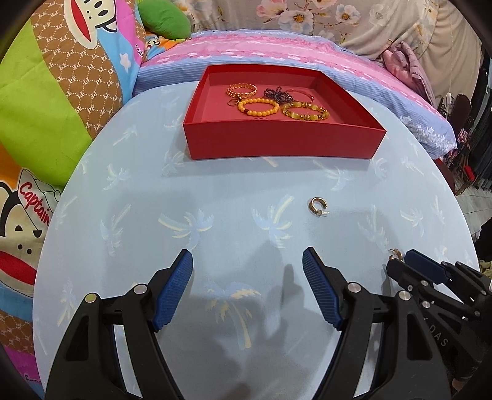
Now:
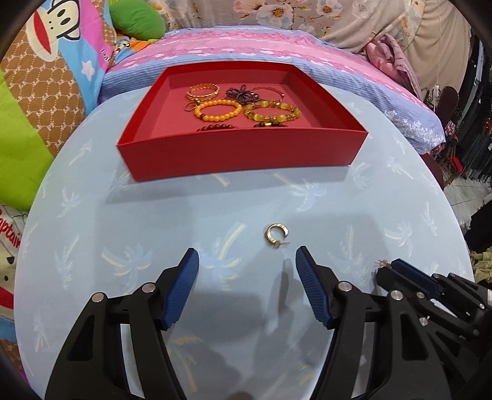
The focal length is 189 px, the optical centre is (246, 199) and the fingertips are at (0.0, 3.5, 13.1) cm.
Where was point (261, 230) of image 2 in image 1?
[306, 202]
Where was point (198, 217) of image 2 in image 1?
[254, 190]
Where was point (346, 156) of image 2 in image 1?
[368, 150]
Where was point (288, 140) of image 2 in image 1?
[321, 133]
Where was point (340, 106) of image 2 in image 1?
[363, 108]
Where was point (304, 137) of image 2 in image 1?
[333, 131]
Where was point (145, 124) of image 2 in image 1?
[197, 112]
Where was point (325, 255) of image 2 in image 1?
[356, 225]
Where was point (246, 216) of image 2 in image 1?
[293, 191]
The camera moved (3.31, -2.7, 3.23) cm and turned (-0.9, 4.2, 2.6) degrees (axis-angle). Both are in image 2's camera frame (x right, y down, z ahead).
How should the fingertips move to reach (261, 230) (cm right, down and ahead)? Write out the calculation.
Same point in image 1: (306, 202)
Lens distortion: small
Corrected for the turn = (306, 202) rotated by (0.9, -4.2, -2.6) degrees = (291, 197)
Parallax in y = 197 - 230 = -33 px
Pixels from centre = 197 - 199 = -2 px
Depth = (focal length * move down - pixels from centre * move ahead) / parallax = (189 * (-2.7) - (-2) * 3.23) / (-33) = (-510.3 - (-6.46)) / (-33) = -503.84 / (-33) = 15.3 cm
Right of the camera = (x - centre x) * depth / focal length = (261 - 246) * 15.3 / 189 = 1.2 cm
Down from the camera = (y - centre y) * depth / focal length = (230 - 199) * 15.3 / 189 = 2.5 cm
From the fingertips = (right, down, depth) - fingertips = (1.2, 2.5, 15.3) - (0.0, 3.5, 13.1) = (1.2, -1.0, 2.2) cm
Between the fingers? no
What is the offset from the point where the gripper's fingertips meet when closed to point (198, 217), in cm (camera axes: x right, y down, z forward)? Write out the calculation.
Same point in image 1: (254, 190)
Lens distortion: small
Corrected for the turn = (254, 190) rotated by (0.9, -4.2, -2.6) degrees = (240, 187)
Parallax in x = 240 - 198 = 42 px
Pixels from centre = 240 - 246 = -6 px
Depth = (focal length * move right - pixels from centre * move ahead) / parallax = (189 * 3.31 - (-6) * 3.23) / 42 = (625.59 - (-19.38)) / 42 = 644.97 / 42 = 15.4 cm
Right of the camera = (x - centre x) * depth / focal length = (198 - 246) * 15.4 / 189 = -3.9 cm
Down from the camera = (y - centre y) * depth / focal length = (217 - 199) * 15.4 / 189 = 1.5 cm
From the fingertips = (right, down, depth) - fingertips = (-3.9, 1.5, 15.4) - (0.0, 3.5, 13.1) = (-3.9, -2.0, 2.3) cm
Between the fingers? no
